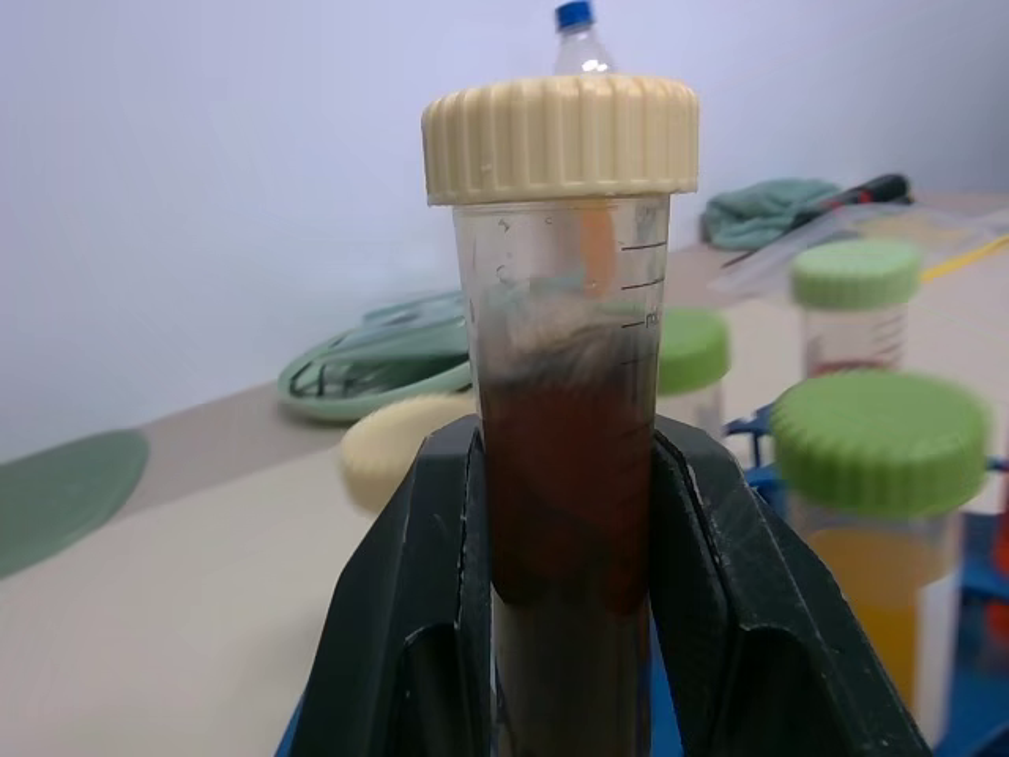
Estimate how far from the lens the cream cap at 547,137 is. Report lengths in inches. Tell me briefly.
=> The cream cap at 547,137 is at a depth of 2.5 inches.
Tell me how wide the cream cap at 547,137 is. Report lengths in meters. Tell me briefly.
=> Width-wise, the cream cap at 547,137 comes in at 0.012 meters.
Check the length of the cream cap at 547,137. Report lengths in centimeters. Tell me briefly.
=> The overall length of the cream cap at 547,137 works out to 3.1 centimeters.
